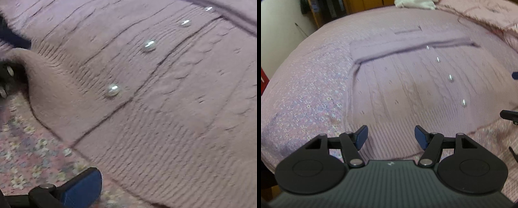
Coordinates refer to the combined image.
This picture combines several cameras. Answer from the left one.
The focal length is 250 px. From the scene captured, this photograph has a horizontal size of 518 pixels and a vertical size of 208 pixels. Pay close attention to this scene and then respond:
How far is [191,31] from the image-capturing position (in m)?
0.298

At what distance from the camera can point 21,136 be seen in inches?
7.13

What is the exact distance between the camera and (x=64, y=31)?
0.911 ft

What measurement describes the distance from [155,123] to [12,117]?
0.379ft

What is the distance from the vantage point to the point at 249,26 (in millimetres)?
324

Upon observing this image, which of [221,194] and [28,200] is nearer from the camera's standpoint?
[28,200]

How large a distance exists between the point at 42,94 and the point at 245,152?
0.570 feet

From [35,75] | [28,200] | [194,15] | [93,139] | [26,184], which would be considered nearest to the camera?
[28,200]

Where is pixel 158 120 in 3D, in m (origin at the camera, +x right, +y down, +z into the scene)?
(0.024, 0.013, 0.204)

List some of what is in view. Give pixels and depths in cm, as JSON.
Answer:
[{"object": "cardigan", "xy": [215, 88], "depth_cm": 23.5}]

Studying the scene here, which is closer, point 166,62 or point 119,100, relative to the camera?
point 119,100

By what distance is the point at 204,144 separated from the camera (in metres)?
0.190

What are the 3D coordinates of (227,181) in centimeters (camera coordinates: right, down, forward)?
(7.0, 5.6, 16.9)

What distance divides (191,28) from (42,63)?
180 mm

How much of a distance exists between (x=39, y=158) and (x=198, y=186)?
11.2 cm

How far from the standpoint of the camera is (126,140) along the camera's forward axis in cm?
18.9

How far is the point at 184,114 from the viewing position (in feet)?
0.688

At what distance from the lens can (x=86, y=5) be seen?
31.9 cm
